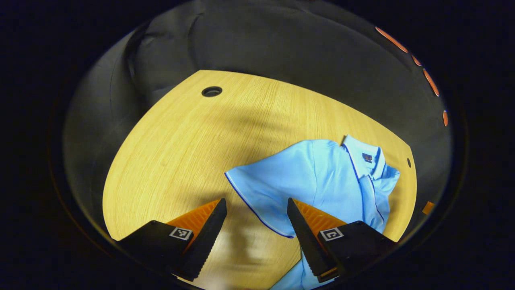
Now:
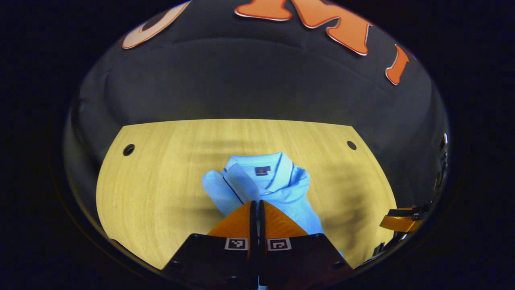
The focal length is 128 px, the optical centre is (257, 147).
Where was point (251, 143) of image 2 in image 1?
[355, 127]
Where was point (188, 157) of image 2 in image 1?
[302, 119]
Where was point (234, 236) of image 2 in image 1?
on the gripper
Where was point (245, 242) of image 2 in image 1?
on the gripper
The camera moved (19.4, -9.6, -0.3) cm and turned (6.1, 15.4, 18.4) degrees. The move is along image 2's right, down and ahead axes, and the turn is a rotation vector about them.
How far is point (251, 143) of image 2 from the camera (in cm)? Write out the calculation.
In image 1: (355, 127)
Lens distortion: too large to triangulate
Depth ≈ 38.3 cm
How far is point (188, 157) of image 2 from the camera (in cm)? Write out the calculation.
In image 1: (302, 119)
Lens distortion: too large to triangulate
Depth ≈ 31.9 cm
